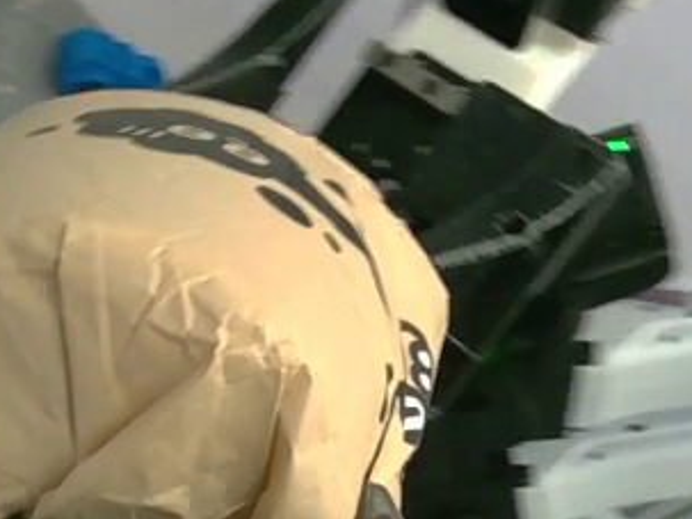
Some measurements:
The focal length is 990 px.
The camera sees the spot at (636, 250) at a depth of 16.3 inches.
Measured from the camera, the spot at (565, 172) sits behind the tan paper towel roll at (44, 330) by 8.2 inches.
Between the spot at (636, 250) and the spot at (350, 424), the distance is 12.6 inches.
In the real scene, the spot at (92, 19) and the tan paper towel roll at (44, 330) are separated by 29.3 inches, point to point.
